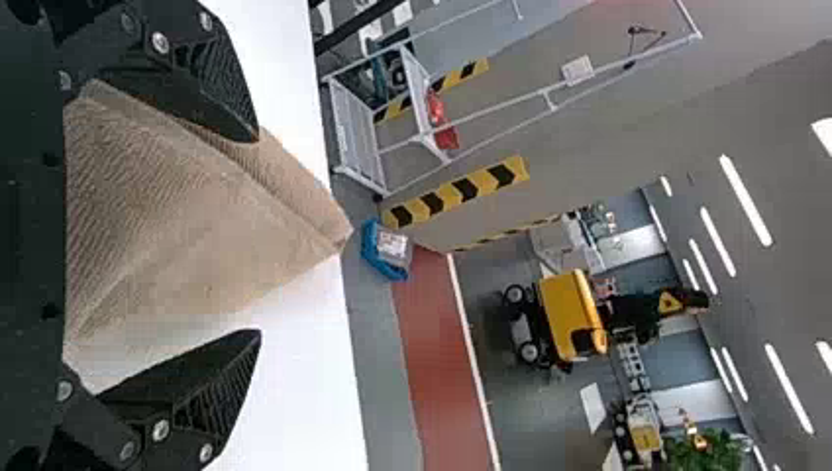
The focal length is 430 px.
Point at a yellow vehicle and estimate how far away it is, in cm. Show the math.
Position in the image: (558, 332)
Endpoints: (545, 279), (566, 361)
Apparent span = √((566 - 545)² + (361 - 279)²) = 85 px
Real span ≈ 72.0 cm
Depth = focal length × real span / apparent span = 430 × 72.0 / 85 = 364.2 cm
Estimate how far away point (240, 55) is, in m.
0.383
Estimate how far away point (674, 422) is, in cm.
1222.8
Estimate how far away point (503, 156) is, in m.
2.030
